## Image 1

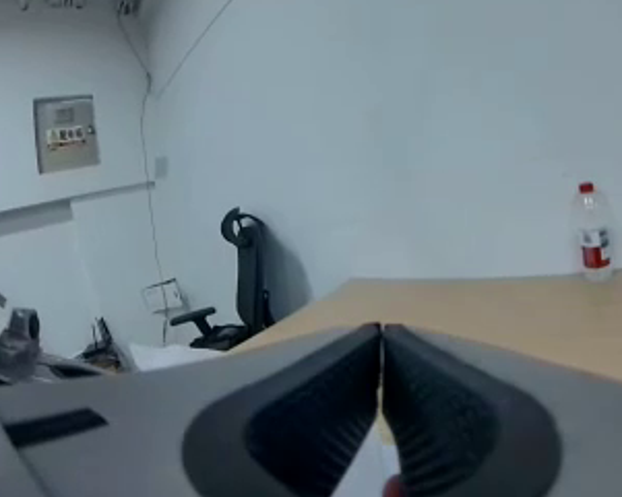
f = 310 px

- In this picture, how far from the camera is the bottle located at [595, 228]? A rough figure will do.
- 494 millimetres.
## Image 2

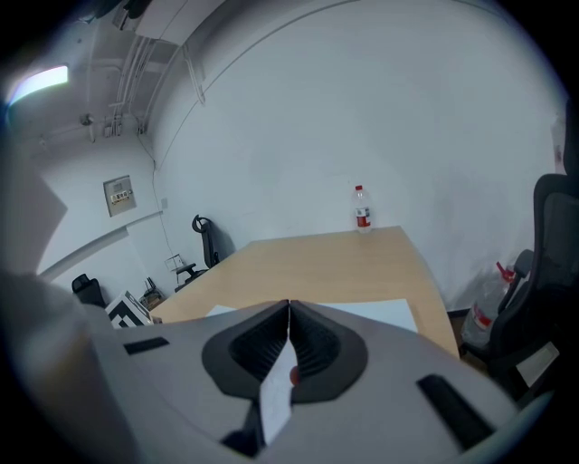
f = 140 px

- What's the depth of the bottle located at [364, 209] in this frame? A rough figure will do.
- 580 millimetres.
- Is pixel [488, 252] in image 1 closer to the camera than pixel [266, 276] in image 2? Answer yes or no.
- No.
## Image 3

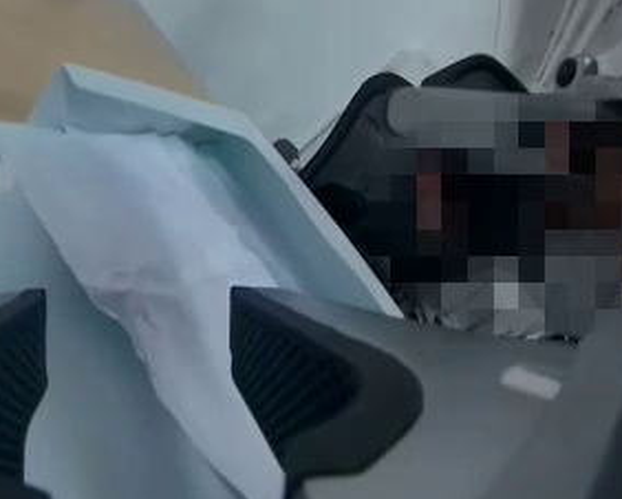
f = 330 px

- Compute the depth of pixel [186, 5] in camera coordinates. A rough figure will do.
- 639 millimetres.
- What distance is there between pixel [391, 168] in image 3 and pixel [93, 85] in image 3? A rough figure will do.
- 727 millimetres.
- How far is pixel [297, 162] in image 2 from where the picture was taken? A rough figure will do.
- 684 millimetres.
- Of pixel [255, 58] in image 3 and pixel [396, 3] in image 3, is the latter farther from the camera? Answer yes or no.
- Yes.
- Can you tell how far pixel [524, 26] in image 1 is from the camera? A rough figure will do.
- 472 millimetres.
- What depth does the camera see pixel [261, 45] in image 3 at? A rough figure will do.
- 950 millimetres.
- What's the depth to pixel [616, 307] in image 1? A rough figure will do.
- 431 millimetres.
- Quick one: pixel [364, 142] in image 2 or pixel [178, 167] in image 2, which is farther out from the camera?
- Pixel [178, 167] in image 2.
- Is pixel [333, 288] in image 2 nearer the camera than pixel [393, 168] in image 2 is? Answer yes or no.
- Yes.
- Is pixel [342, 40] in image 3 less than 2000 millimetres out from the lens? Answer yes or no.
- Yes.
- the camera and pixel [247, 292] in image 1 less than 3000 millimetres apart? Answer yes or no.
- Yes.
